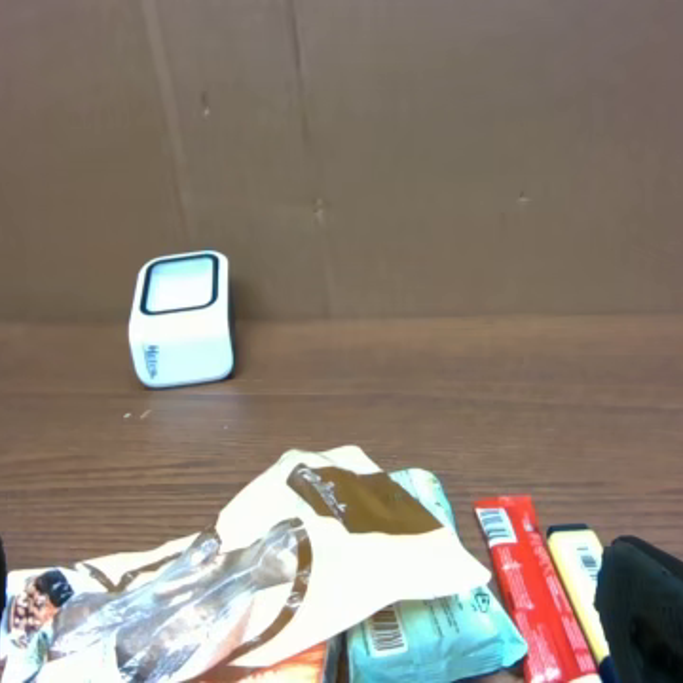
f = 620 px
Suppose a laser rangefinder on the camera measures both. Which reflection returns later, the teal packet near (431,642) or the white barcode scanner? the white barcode scanner
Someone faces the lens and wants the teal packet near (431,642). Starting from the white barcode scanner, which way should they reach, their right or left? left
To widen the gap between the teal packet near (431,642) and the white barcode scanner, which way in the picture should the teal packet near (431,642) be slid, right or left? right
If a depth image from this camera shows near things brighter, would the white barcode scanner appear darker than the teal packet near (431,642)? yes
